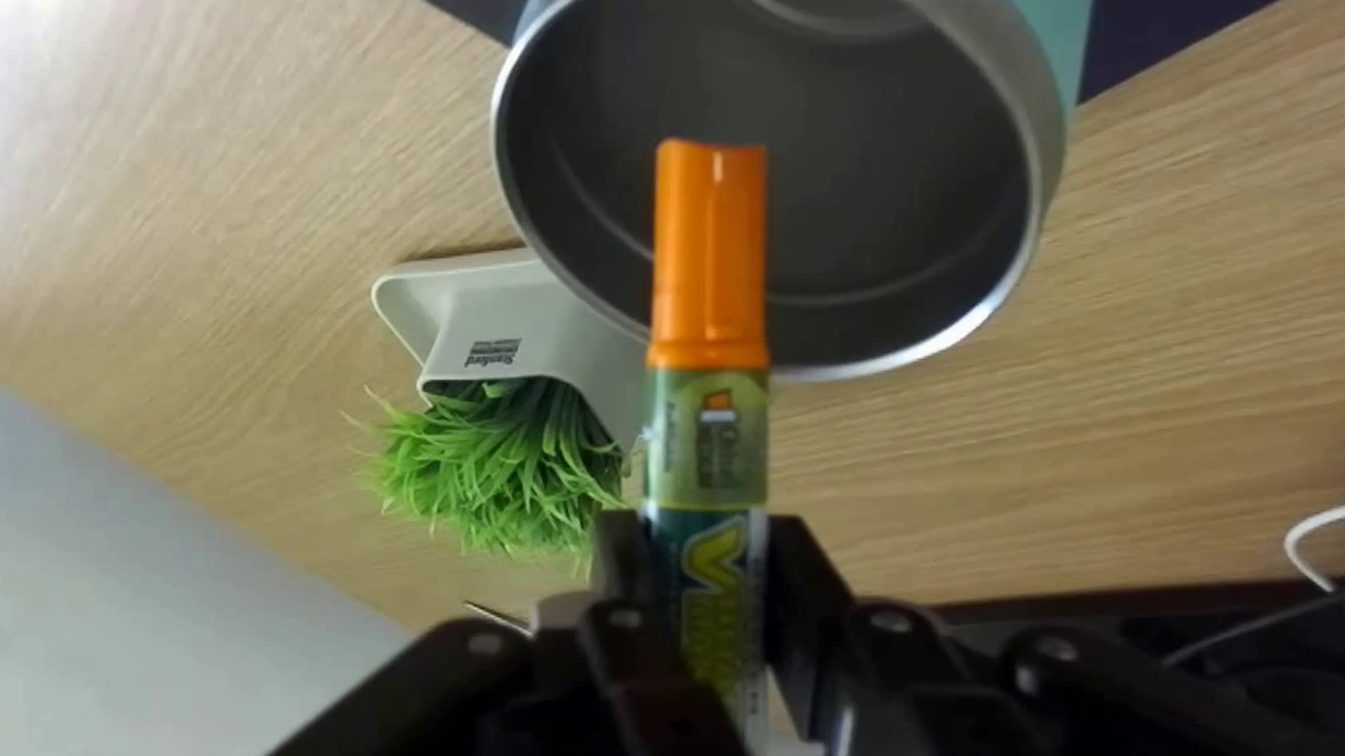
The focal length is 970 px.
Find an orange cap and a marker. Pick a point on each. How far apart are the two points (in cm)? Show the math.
Orange cap: pixel (711, 176), depth ≈ 15.0 cm
Marker: pixel (706, 454), depth ≈ 14.8 cm
Gap across the image ≈ 4.3 cm
Depth gap = 15.0 - 14.8 = 0.2 cm
Total distance = √(gap across the image² + depth gap²) = √(4.3² + 0.2²) = 4.3 cm
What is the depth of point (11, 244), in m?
0.522
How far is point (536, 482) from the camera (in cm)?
36.6
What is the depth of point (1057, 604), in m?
0.471
